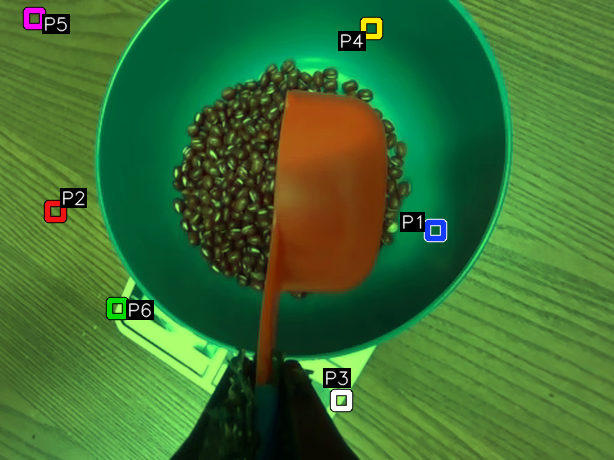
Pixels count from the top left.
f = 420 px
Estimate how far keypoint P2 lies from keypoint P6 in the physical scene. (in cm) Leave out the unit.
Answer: 9.2
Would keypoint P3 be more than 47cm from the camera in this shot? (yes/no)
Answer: No.
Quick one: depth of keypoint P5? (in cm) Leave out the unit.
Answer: 29.7
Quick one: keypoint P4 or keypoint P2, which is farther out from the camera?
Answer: keypoint P2
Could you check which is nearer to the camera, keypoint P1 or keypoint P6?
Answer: keypoint P1
